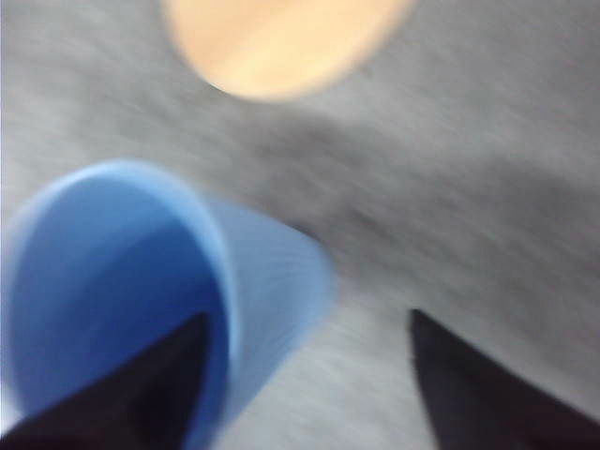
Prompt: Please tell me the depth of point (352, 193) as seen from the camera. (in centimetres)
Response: About 19.5 centimetres

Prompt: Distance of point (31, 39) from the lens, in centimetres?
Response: About 30.6 centimetres

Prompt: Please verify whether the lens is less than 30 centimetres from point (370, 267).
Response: Yes

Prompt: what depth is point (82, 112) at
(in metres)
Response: About 0.274 metres

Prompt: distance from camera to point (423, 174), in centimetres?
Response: About 18.2 centimetres

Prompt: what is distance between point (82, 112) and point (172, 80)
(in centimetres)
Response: About 7.4 centimetres

